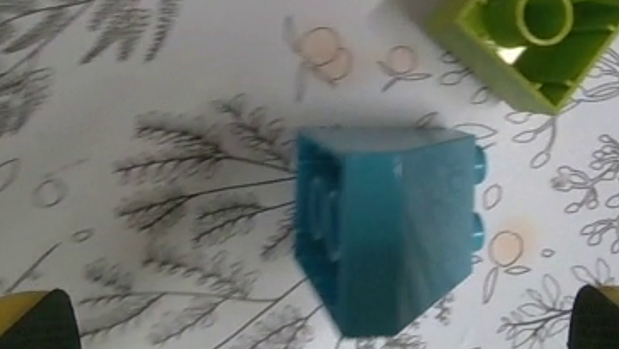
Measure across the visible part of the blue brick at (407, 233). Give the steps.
Physical span ≈ 4.3 cm
Endpoints: (295, 233), (483, 233)
Span in pixels = 483 − 295 = 188 px
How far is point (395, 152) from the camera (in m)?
0.112
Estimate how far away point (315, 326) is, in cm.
15.7
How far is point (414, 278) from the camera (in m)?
0.117
